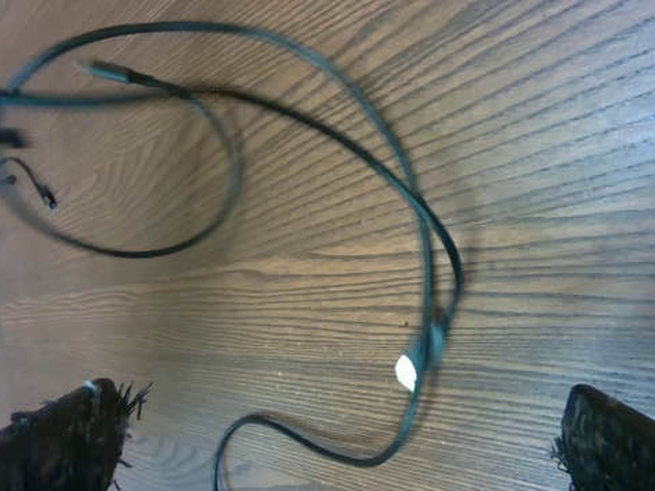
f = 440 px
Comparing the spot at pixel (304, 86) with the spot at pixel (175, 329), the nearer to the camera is the spot at pixel (304, 86).
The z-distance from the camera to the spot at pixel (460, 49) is 20.9 cm.
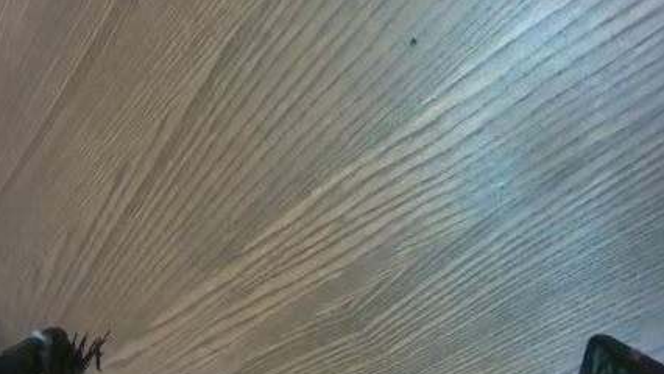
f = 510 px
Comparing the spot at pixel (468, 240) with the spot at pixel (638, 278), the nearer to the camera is the spot at pixel (638, 278).
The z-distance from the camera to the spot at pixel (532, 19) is 25.3 cm.
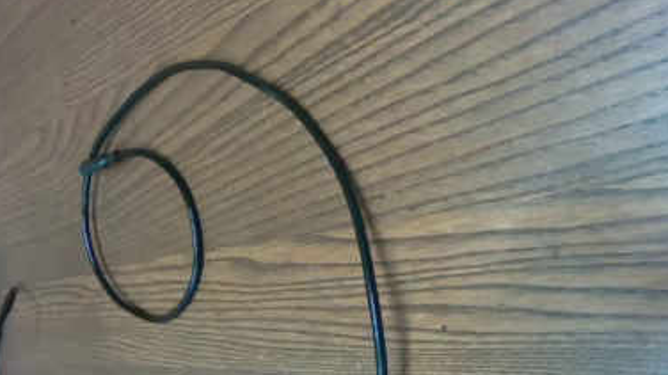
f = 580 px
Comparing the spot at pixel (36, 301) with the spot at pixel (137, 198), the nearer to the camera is the spot at pixel (137, 198).
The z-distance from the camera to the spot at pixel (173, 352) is 38.6 cm.
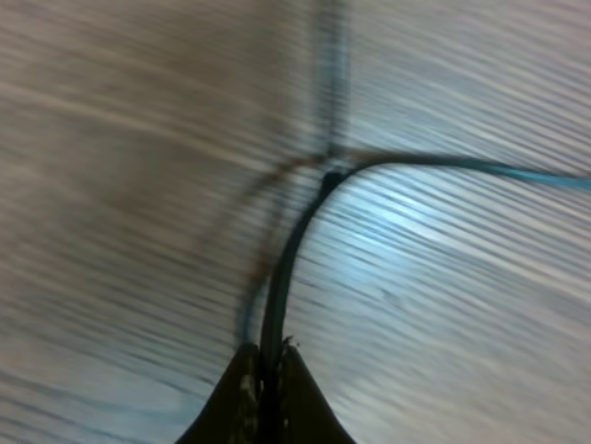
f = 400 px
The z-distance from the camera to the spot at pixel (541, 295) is 16.1 cm.
